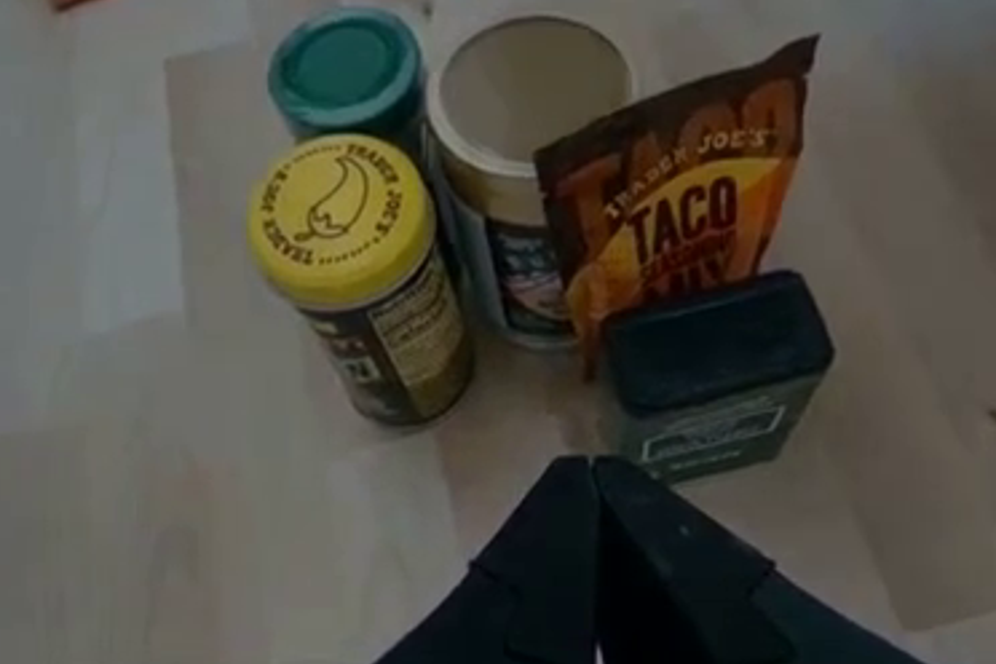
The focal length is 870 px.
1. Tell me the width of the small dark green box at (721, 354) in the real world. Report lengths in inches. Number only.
2.4
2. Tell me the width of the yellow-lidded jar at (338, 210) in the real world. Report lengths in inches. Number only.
1.6
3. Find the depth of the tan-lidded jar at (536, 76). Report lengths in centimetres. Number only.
24.0
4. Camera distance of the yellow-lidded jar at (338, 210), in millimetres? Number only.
227
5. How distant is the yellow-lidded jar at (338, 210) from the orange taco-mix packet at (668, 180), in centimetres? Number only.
9.0
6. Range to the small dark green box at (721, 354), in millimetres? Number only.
231
